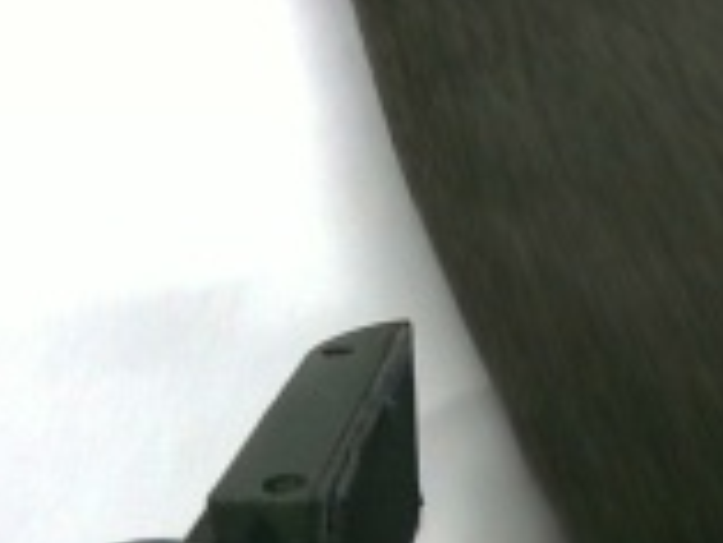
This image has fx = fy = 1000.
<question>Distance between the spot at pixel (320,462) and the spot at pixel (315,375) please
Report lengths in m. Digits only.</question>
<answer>0.017</answer>
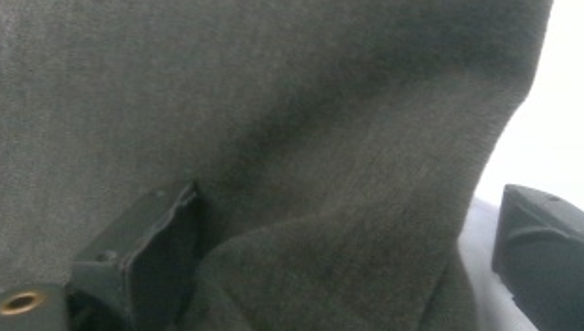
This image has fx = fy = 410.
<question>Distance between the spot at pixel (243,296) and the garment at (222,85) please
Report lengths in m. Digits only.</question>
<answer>0.055</answer>
